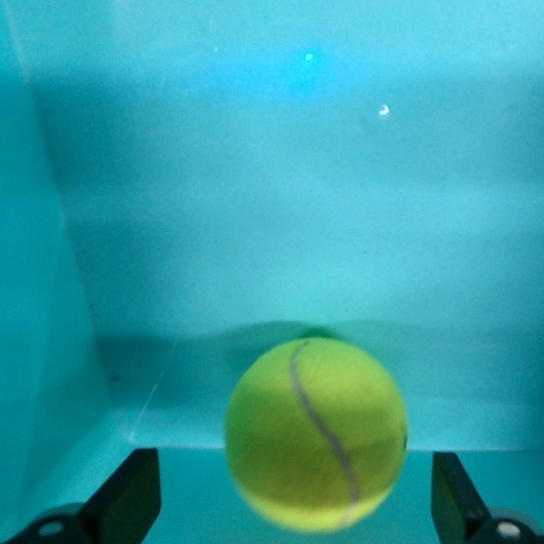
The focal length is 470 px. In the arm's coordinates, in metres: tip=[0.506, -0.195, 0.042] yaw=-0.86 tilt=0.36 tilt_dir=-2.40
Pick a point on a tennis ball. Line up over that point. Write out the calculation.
Tennis ball: pixel (316, 417)
Spot straight below the gripper: (299, 462)
Gap right in the picture ≈ 0.006 m
Gap up in the picture ≈ 0.018 m
Picture right, in the arm's axes = (cos(yaw), sin(yaw)) = (cos(-0.86), sin(-0.86)) = (0.652, -0.758)
Picture up, in the arm's axes = (-sin(yaw), cos(yaw)) = (0.758, 0.652)
Move = gap right × picture right + gap up × picture up = 0.006 × (0.652, -0.758) + 0.018 × (0.758, 0.652) = (0.018, 0.007) m
Target = tip + move = (0.506, -0.195) + (0.018, 0.007) = (0.524, -0.188) m
Distance to move = √(0.018² + 0.007²) = 0.019 m
Lined up to begin with (within 0.02 m)? 0.019 < 0.02, so yes
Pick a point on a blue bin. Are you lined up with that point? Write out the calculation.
Blue bin: pixel (461, 187)
Spot straight below the gripper: (299, 462)
Gap right in the picture ≈ 0.058 m
Gap up in the picture ≈ 0.086 m
Picture right, in the arm's axes = (cos(yaw), sin(yaw)) = (cos(-0.86), sin(-0.86)) = (0.652, -0.758)
Picture up, in the arm's axes = (-sin(yaw), cos(yaw)) = (0.758, 0.652)
Move = gap right × picture right + gap up × picture up = 0.058 × (0.652, -0.758) + 0.086 × (0.758, 0.652) = (0.103, 0.012) m
Target = tip + move = (0.506, -0.195) + (0.103, 0.012) = (0.609, -0.183) m
Distance to move = √(0.103² + 0.012²) = 0.104 m
Lined up (within 0.02 m)? 0.104 ≥ 0.02, so no
